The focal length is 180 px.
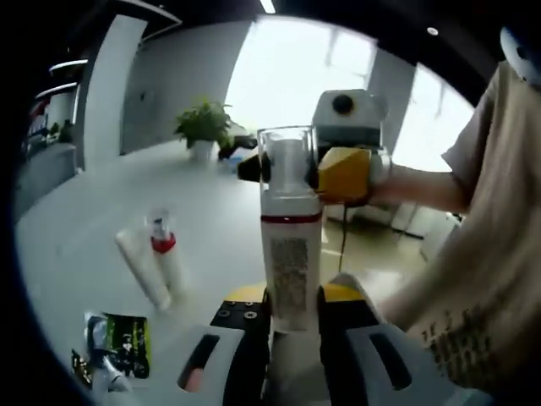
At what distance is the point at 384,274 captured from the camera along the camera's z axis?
157.8 centimetres

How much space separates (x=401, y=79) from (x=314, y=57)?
119.5 cm

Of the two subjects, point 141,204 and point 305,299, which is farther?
point 141,204

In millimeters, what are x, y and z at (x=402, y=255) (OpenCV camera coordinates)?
(1534, 621, 1973)

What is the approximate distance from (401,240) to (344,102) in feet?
9.086

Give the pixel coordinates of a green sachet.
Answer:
[127,345]

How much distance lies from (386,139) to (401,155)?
0.313 meters

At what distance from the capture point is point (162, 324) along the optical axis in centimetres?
19.7

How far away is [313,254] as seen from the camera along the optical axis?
0.273ft

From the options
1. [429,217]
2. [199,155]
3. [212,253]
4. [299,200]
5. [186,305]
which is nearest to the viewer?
[299,200]

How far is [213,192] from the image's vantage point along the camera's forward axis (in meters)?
0.629

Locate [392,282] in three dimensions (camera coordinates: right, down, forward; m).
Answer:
(1.070, 0.759, 1.485)

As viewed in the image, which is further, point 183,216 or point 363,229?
point 363,229

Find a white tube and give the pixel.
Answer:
(144,269)

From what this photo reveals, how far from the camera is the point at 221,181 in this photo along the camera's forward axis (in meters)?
0.732

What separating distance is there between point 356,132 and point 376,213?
242.8 centimetres

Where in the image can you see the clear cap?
[287, 161]

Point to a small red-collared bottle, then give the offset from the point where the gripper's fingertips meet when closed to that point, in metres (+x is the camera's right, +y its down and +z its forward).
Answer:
(163, 249), offset (-0.172, 0.008, 0.080)

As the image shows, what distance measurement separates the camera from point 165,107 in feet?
6.103

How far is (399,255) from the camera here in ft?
6.353

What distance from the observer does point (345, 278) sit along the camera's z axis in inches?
9.06

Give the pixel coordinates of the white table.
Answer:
[93, 203]
